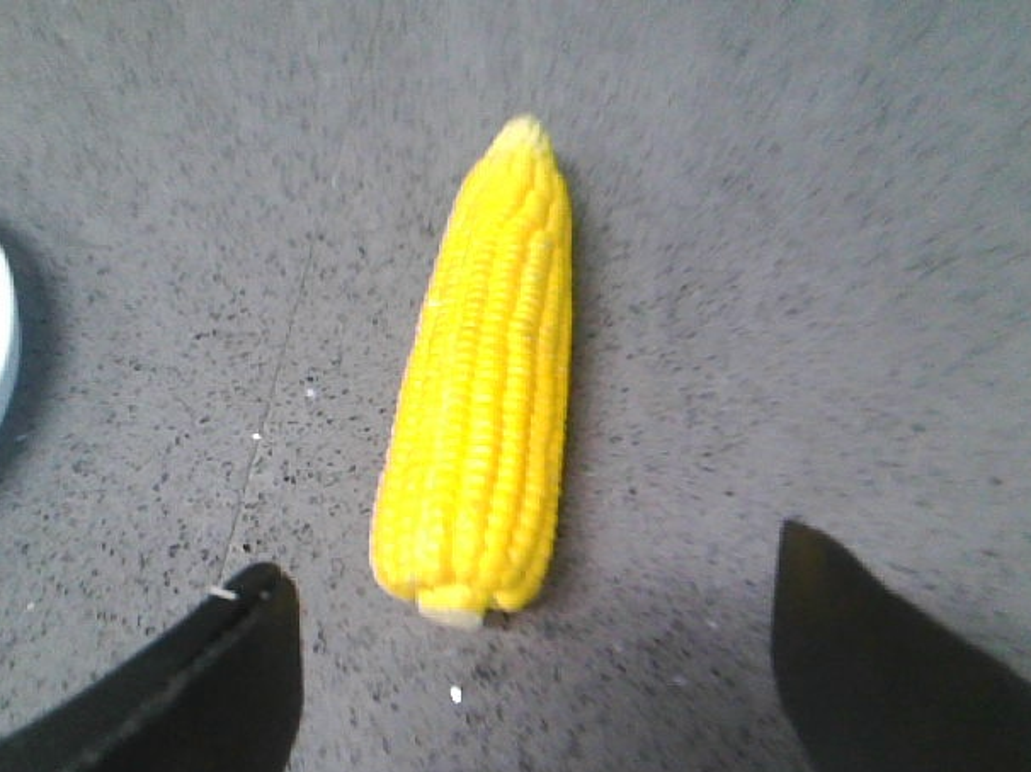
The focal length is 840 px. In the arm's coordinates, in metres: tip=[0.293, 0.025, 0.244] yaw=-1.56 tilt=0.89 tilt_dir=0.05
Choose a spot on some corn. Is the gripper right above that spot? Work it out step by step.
Corn: at (465, 514)
Where the gripper would land: (574, 751)
Offset right in the image ≈ -0.025 m
Offset up in the image ≈ 0.050 m
Image right, in the arm's axes = (cos(yaw), sin(yaw)) = (cos(-1.56), sin(-1.56)) = (0.011, -1.000)
Image up, in the arm's axes = (-sin(yaw), cos(yaw)) = (1.000, 0.011)
Move = offset right × image right + offset up × image up = -0.025 × (0.011, -1.000) + 0.050 × (1.000, 0.011) = (0.050, 0.026) m
Target = tip + move = (0.293, 0.025) + (0.050, 0.026) = (0.343, 0.051) m
Length of the move = √(0.050² + 0.026²) = 0.056 m
Lined up (within 0.02 m)? 0.056 ≥ 0.02, so no
